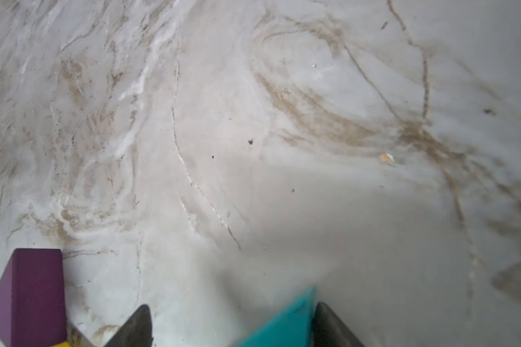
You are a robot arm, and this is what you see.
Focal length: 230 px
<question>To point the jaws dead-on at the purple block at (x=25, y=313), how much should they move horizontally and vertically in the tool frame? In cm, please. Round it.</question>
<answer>It's 12 centimeters left and 4 centimeters down.</answer>
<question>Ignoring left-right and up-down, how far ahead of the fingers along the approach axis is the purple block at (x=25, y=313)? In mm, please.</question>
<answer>Close to 28 millimeters.</answer>
